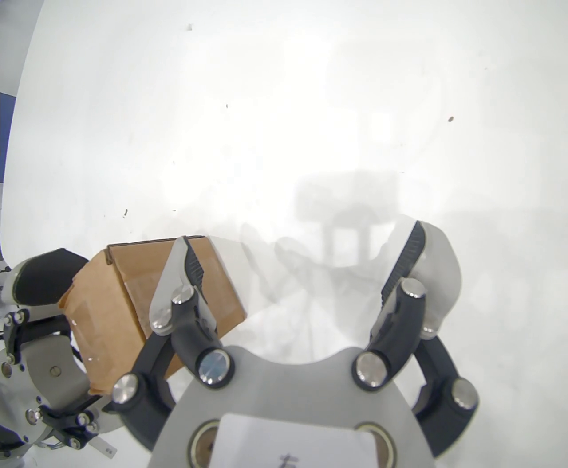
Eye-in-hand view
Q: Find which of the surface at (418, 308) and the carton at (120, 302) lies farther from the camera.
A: It would be the carton at (120, 302).
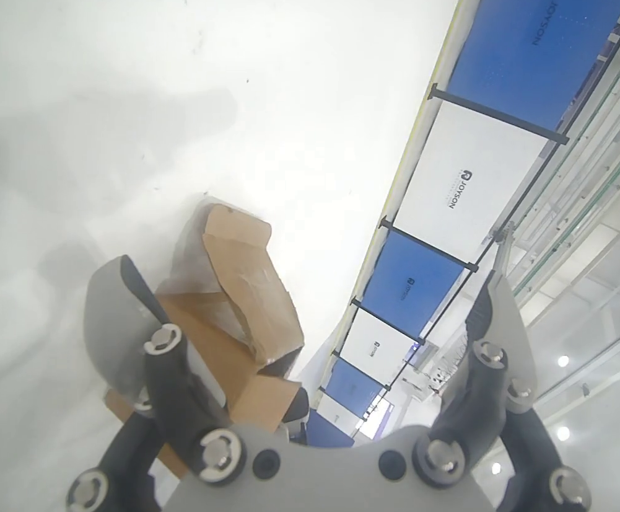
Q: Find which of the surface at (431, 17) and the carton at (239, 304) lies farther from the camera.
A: It would be the surface at (431, 17).
